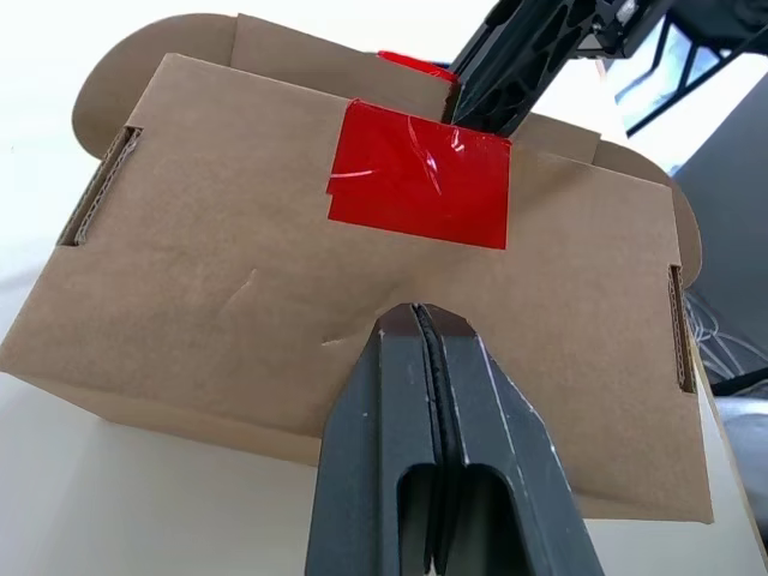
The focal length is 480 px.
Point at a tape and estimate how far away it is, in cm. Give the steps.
Position in the image: (419, 181)
Opposite edges: (333, 158), (509, 191)
Apparent size = sqrt((509 - 333)**2 + (191 - 158)**2) = 179 px
Actual size ~ 4.5 cm
Depth = focal length * actual size / apparent size = 480 * 4.5 / 179 = 12.1 cm
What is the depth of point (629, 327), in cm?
11.0
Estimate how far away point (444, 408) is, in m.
0.06
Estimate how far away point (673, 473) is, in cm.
9.7
